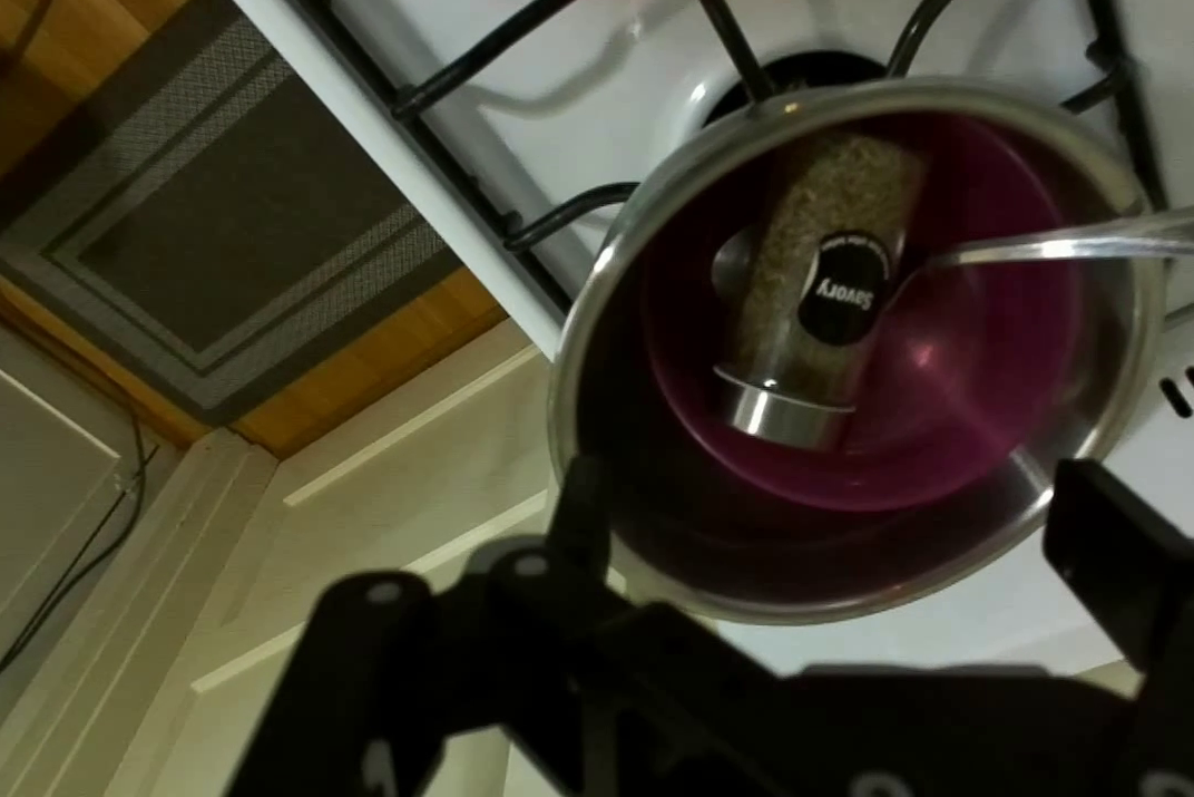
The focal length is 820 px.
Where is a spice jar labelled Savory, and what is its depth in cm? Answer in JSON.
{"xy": [847, 187], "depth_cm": 21.7}
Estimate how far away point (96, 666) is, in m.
1.13
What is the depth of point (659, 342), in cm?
23.7
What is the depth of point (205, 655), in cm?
118.2
